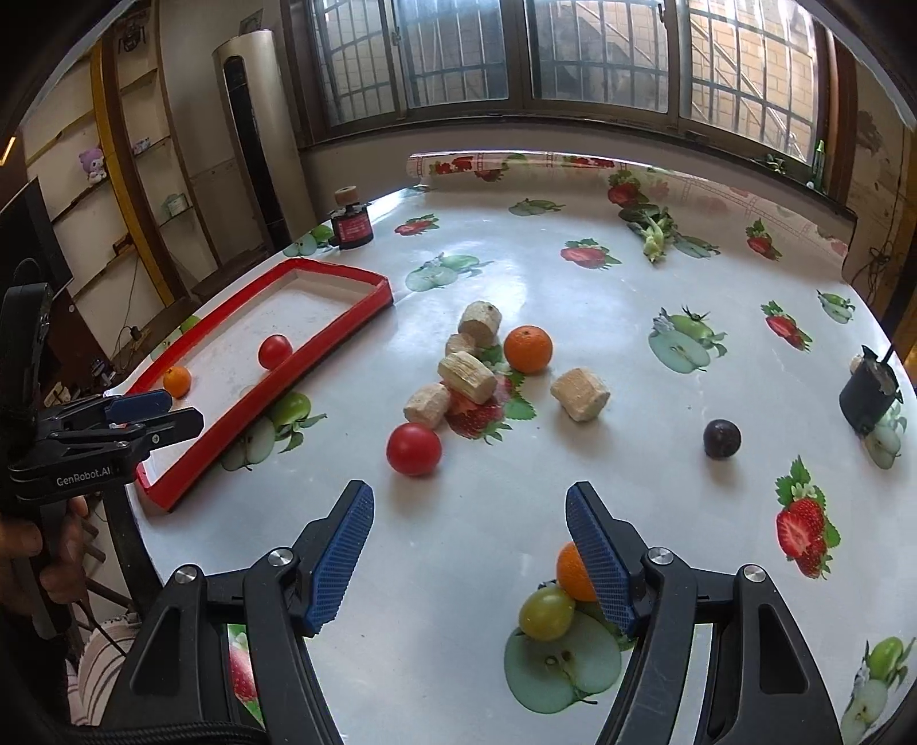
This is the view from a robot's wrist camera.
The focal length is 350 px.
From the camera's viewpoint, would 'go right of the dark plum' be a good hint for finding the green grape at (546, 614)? no
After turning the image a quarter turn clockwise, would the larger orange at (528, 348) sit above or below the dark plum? above
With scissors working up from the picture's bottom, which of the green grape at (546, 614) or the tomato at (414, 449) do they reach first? the green grape
